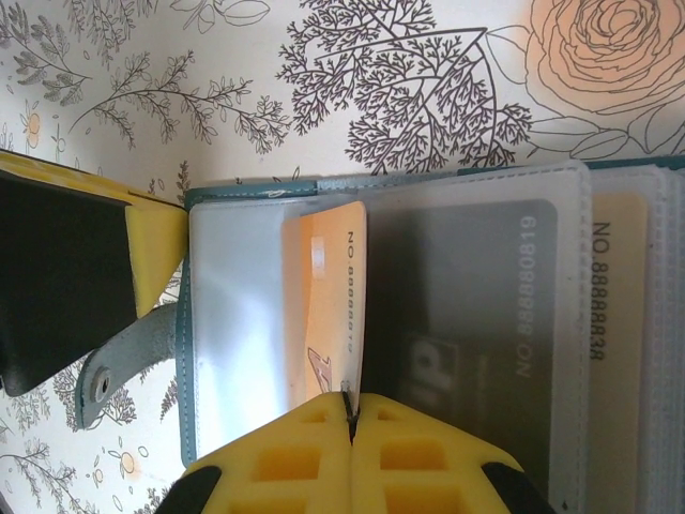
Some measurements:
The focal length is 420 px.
Q: What is the depth value of the surface at (279, 214) (metres)? Roughly is fine. Leave out the unit.
A: 0.13
Q: What depth would a depth sensor at the camera report for the surface at (265, 333) (metres)? Roughly is fine. Leave out the unit.
A: 0.13
Q: How much greater is the camera distance to the surface at (369, 140) than to the surface at (632, 330) (metres)? Roughly is fine. Leave out the unit.
A: 0.04
Q: Quick one: depth of the surface at (541, 436) (metres)? Roughly is fine. Leave out the unit.
A: 0.07
Q: Measure the surface at (265, 333) to the surface at (541, 436), straight line. I need it in metres. Roughly is fine. Leave out the unit.
A: 0.09
